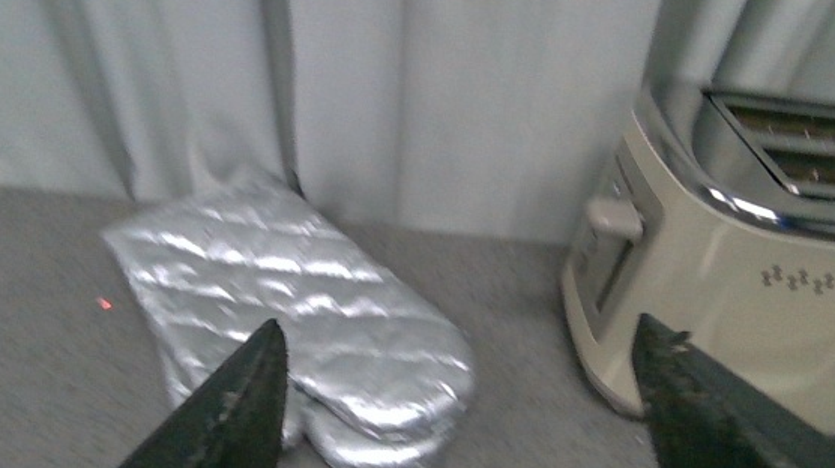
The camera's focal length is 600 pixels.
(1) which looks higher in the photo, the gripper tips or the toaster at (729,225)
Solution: The toaster at (729,225)
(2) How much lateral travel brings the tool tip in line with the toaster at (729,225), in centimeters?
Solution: Right 16.1 centimeters
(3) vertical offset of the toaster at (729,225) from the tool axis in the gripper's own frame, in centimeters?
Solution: Down 8.5 centimeters
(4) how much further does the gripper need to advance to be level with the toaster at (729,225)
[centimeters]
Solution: Approx. 18.5 centimeters
